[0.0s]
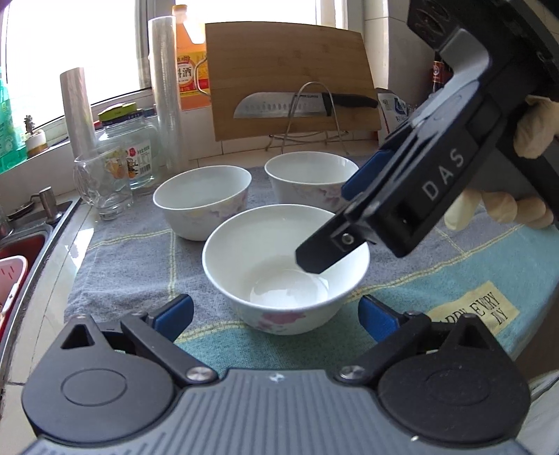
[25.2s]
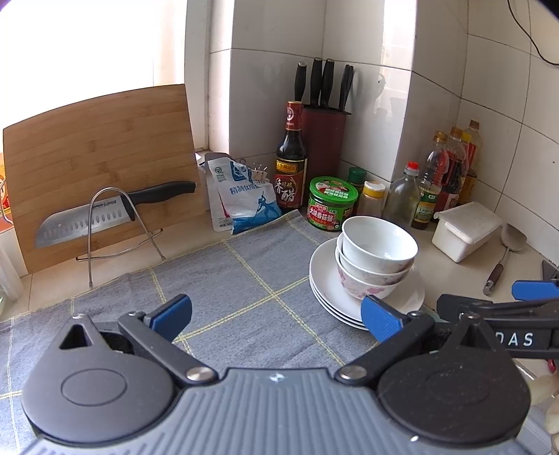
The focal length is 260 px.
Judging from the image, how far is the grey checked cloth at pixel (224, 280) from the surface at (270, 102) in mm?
Approx. 397 mm.
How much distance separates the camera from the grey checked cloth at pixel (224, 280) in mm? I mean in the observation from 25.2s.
Approx. 402 mm.
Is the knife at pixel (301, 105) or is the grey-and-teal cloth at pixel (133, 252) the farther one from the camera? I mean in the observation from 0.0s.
The knife.
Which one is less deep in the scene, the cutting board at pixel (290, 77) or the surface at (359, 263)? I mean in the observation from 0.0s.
The surface at (359, 263).
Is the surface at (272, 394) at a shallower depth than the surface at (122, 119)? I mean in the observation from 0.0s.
Yes.
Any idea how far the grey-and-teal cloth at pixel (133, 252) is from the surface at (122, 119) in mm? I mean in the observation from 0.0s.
Approx. 241 mm.
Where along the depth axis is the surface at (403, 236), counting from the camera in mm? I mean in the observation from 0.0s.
Approx. 72 mm.
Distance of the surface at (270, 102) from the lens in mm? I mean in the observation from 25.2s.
Approx. 536 mm.
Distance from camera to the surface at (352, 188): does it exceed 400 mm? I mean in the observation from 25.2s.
Yes.
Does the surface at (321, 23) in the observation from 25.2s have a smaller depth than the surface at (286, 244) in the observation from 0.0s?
No.
